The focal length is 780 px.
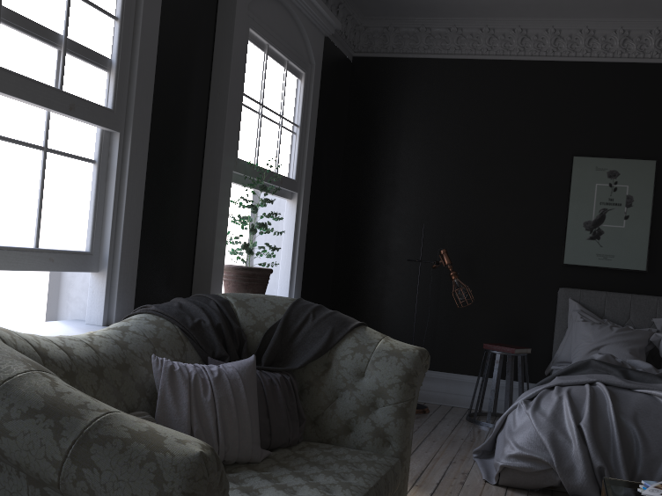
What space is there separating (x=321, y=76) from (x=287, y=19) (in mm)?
1250

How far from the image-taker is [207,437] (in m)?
3.19

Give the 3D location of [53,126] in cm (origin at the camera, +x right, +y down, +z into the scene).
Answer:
(-127, -56, 363)

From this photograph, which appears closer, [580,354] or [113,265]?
[113,265]

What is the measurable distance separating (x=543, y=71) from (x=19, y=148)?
5.66 metres

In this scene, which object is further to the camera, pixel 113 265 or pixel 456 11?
pixel 456 11

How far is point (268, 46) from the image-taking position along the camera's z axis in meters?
5.86

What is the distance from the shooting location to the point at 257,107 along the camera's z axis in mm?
5748

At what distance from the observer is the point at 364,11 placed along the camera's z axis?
7999 mm

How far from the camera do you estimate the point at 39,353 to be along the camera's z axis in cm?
269

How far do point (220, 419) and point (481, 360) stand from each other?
498 centimetres

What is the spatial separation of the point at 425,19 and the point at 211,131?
12.0 feet

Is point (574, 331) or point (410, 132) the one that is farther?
point (410, 132)

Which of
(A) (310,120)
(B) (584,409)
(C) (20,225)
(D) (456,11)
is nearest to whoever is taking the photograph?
(C) (20,225)

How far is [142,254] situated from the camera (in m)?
4.52

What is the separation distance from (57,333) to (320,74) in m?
4.04

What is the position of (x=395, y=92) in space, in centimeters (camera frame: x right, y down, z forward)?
(67, -161, 814)

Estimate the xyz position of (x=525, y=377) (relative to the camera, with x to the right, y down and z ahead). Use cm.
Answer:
(193, 128, 764)

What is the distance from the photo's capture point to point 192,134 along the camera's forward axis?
16.4 ft

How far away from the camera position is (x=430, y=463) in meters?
5.41

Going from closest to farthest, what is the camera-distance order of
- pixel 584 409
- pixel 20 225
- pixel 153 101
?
pixel 20 225 → pixel 153 101 → pixel 584 409

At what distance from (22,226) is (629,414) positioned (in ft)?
12.1

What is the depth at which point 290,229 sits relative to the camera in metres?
6.67
